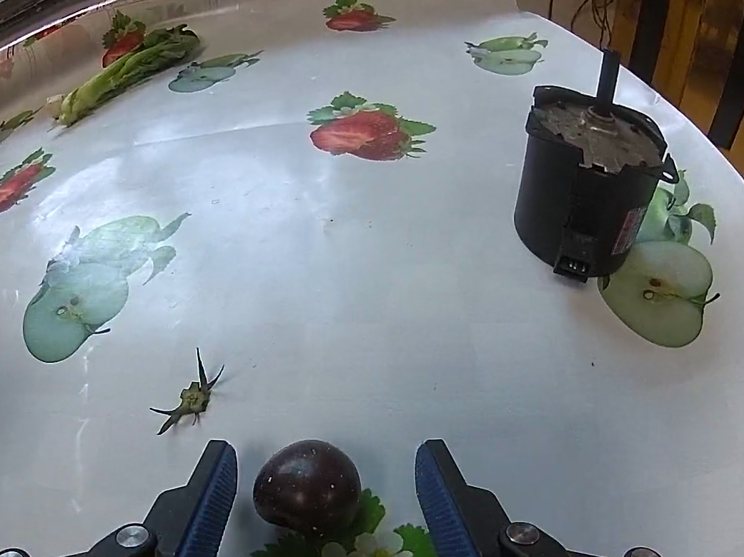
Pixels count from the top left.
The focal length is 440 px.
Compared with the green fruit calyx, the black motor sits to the right in the photo.
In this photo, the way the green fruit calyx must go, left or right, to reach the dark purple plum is right.
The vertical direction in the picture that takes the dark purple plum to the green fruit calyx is up.
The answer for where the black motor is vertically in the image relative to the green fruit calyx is up.
